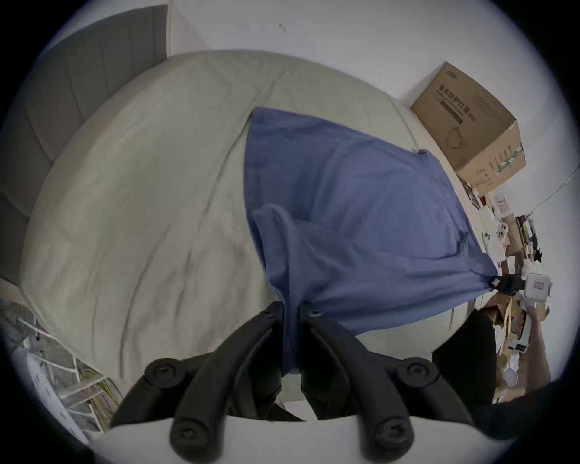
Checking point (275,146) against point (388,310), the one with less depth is point (388,310).
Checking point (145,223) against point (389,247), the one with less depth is point (145,223).
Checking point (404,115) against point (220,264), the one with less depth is point (220,264).
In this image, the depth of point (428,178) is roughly 33.3 centimeters.
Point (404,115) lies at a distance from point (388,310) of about 88.3 centimeters.
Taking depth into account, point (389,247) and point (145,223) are 31.3 centimeters apart.
